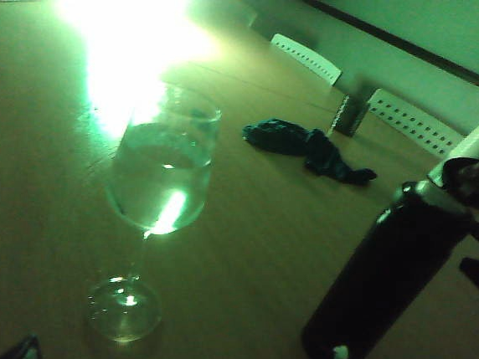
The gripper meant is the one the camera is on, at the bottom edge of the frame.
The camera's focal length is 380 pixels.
1. What's the range from the camera to the black thermos cup at pixel column 411, row 238 in inches? Say it as you would aloud.
Twelve inches
2. Tell me the sideways offset of the black thermos cup at pixel column 411, row 238 relative to the end effector. Use inches. Say it as you would aloud.
Right by six inches
